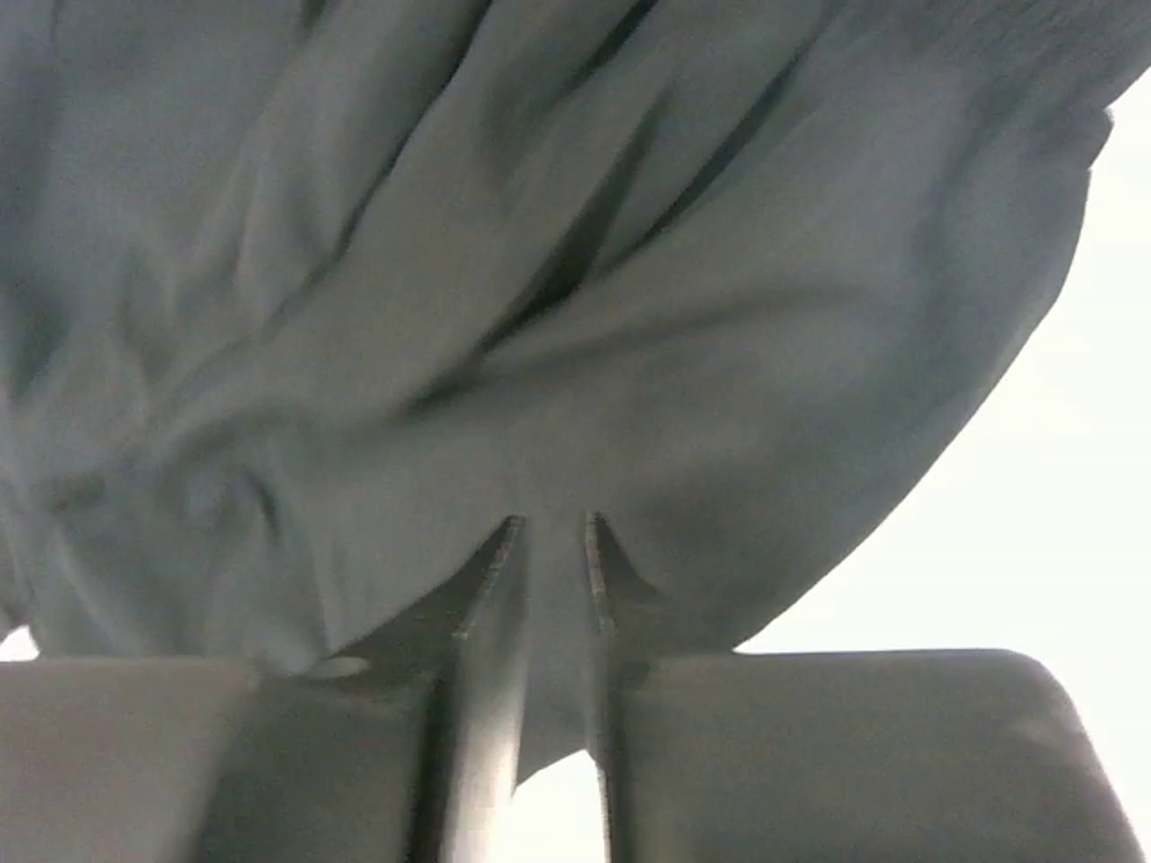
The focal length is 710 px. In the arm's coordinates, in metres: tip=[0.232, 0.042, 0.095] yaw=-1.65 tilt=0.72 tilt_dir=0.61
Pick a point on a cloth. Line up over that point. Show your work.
Cloth: at (369, 279)
Spot straight below the gripper: (672, 427)
Error right in the image ≈ -0.116 m
Error up in the image ≈ 0.037 m
Image right, in the arm's axes = (cos(yaw), sin(yaw)) = (cos(-1.65), sin(-1.65)) = (-0.079, -0.997)
Image up, in the arm's axes = (-sin(yaw), cos(yaw)) = (0.997, -0.079)
Move = error right * image right + error up * image up = -0.116 * (-0.079, -0.997) + 0.037 * (0.997, -0.079) = (0.046, 0.113) m
Target = tip + move = (0.232, 0.042) + (0.046, 0.113) = (0.278, 0.155) m
Distance to move = sqrt(0.046^2 + 0.113^2) = 0.122 m
Already lined up (within 0.02 m)? 0.122 >= 0.02, so no
